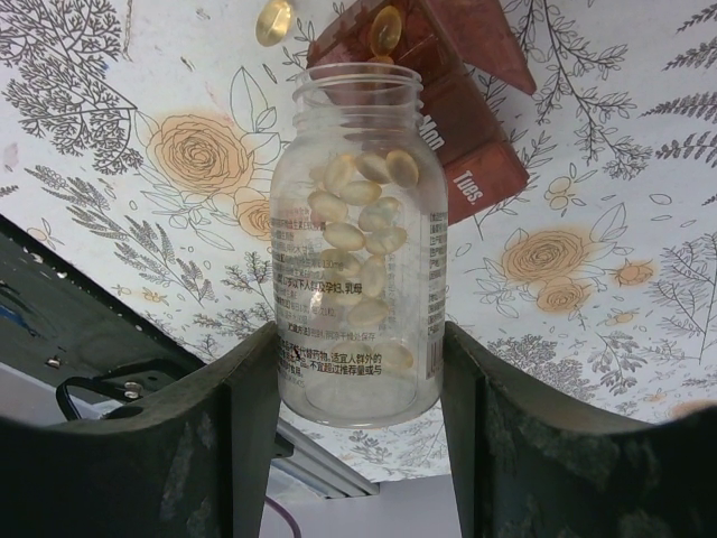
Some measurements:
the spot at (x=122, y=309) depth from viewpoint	26cm
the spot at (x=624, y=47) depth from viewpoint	15cm
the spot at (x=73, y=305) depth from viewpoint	26cm
